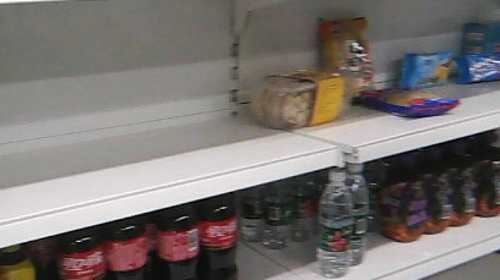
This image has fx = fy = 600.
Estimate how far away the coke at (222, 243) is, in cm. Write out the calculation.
Actual span ≈ 7.0 cm
Edges: (200, 244), (236, 243)
Span in the image = √((236 − 200)² + (244 − 243)²) = 36 px
Distance = focal length × actual span / span in the image = 600 × 7.0 / 36 = 116.7 cm
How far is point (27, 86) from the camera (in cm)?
108.3
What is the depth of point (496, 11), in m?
1.70
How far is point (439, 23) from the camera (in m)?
1.59
